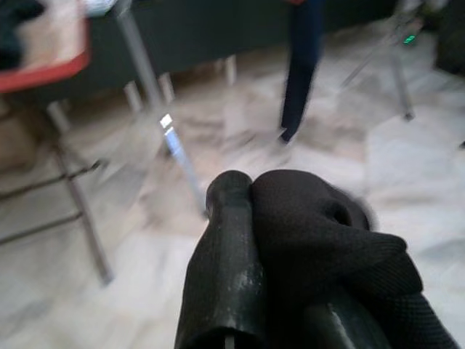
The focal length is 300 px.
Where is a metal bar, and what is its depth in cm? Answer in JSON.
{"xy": [73, 187], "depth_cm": 92.3}
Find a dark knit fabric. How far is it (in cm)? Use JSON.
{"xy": [317, 243], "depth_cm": 6.0}
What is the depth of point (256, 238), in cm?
6.8
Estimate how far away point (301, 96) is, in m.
1.049
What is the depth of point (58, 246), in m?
1.036
